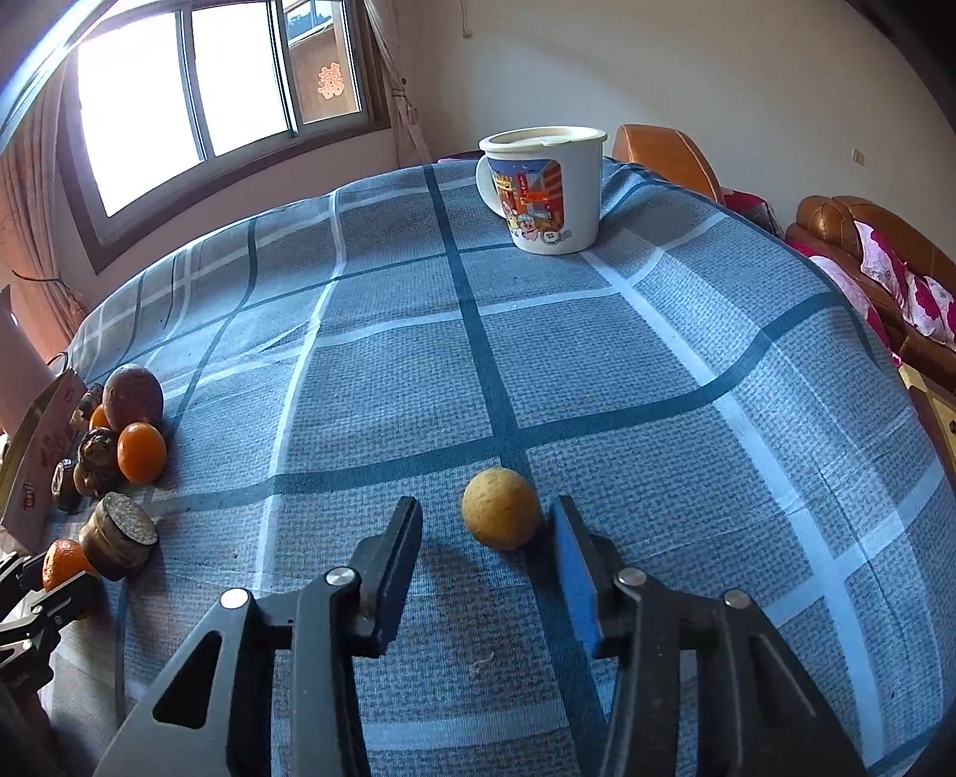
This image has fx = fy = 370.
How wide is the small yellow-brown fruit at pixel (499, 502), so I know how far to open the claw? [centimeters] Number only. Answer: 2.6
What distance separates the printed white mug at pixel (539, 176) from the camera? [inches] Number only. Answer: 8.6
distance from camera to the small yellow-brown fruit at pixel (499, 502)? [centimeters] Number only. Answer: 10.7
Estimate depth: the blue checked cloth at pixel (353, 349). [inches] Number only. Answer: 8.2
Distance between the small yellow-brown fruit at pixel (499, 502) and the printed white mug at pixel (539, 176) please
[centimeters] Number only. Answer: 22.4
